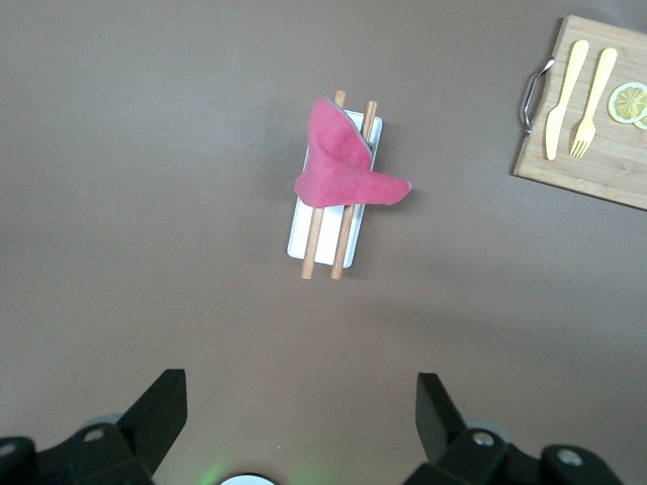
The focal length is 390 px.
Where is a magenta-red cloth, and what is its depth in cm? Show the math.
Position in the image: (338, 177)
Edge pixels: (303, 201), (366, 144)
Size in the image = √((366 − 303)² + (201 − 144)²) = 85 px
Physical size ≈ 10.9 cm
Depth = focal length × physical size / size in the image = 390 × 10.9 / 85 = 50.0 cm
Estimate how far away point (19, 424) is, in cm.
69.2
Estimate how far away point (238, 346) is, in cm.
66.6
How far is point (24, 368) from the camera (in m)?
0.675
